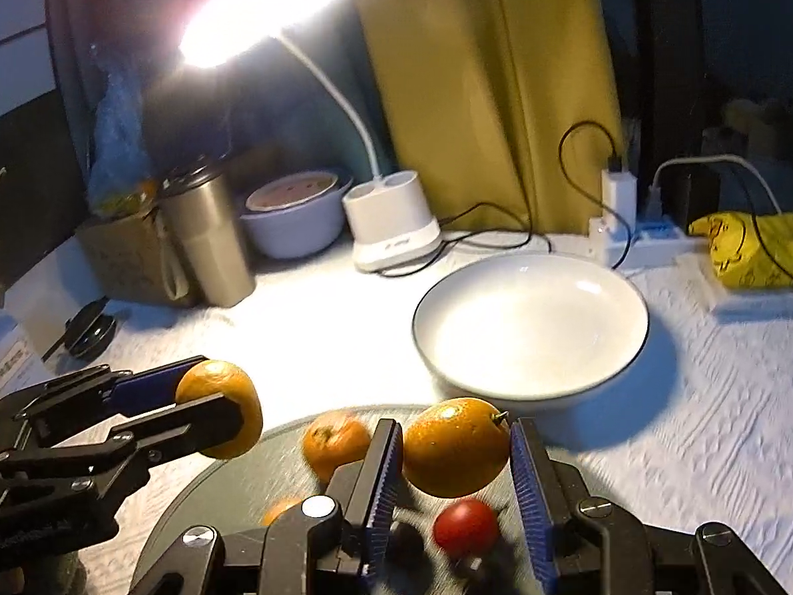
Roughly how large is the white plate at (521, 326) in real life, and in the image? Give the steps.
Real size: about 17.4 cm
Edges: (412, 327), (648, 327)
Apparent size = 648 - 412 = 236 px
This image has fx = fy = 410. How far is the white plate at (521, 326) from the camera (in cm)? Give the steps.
Depth = focal length * real size / apparent size = 410 * 17.4 / 236 = 30.2 cm
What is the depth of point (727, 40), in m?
0.302
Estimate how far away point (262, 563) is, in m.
0.058
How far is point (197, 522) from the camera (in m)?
0.207
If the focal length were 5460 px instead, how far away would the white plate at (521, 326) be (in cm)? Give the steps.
Depth = focal length * real size / apparent size = 5460 * 17.4 / 236 = 402.6 cm
